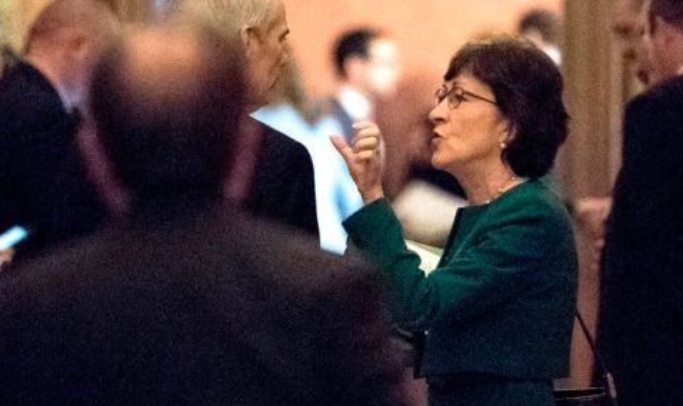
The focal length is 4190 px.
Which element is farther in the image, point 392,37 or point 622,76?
point 392,37

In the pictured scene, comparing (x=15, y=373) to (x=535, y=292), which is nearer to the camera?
(x=15, y=373)

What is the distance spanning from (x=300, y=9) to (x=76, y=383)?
24.5 meters

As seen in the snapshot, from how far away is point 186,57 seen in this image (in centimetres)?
523

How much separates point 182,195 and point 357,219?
2.75 meters

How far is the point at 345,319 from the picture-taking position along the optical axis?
513 cm

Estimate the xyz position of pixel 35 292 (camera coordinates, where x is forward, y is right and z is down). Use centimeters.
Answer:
(522, -38, 11)

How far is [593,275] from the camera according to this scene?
48.7ft

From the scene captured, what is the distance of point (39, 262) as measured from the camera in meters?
5.34

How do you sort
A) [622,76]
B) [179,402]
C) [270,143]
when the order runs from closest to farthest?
[179,402]
[270,143]
[622,76]

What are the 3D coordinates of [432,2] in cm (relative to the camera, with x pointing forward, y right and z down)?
(2880, 62, -138)

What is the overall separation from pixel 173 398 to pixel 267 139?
2.54m

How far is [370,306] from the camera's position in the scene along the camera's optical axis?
5.18 metres

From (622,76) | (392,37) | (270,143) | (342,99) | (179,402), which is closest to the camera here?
(179,402)

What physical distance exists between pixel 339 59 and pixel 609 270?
41.3 ft

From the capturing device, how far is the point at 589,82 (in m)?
17.9

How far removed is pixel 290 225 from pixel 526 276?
0.63 metres

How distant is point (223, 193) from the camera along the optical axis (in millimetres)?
5294

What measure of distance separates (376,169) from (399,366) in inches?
115

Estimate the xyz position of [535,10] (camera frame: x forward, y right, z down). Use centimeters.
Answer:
(2033, 94, -93)

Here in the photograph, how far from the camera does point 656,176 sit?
36.2 feet

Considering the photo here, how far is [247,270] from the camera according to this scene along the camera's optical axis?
515cm

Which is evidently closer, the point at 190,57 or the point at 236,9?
the point at 190,57
